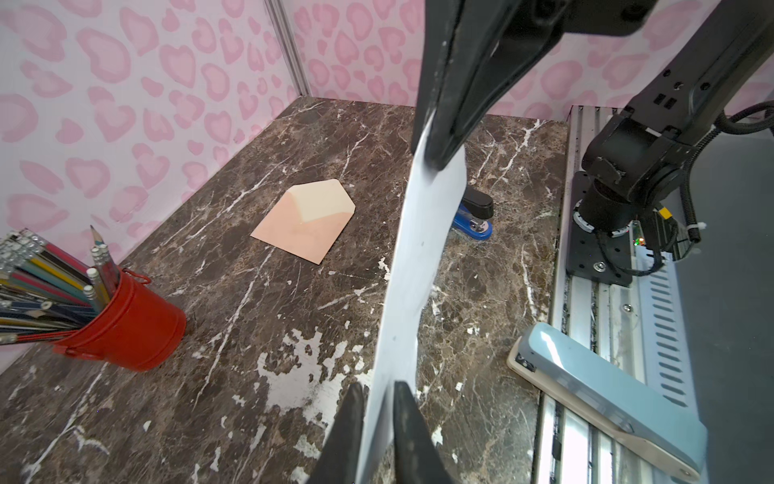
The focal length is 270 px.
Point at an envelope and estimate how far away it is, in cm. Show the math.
Pixel: (307, 219)
Edges: (284, 250), (332, 179)
Size in pixels = √((332 − 284)² + (250 − 179)²) = 86 px
Physical size ≈ 17.1 cm
Distance from the camera = focal length × physical size / size in pixels = 270 × 17.1 / 86 = 53.7 cm
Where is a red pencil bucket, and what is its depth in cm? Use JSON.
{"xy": [133, 336], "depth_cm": 33.8}
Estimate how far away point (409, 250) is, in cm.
10.0
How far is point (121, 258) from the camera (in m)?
0.54
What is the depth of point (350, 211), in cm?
49.3
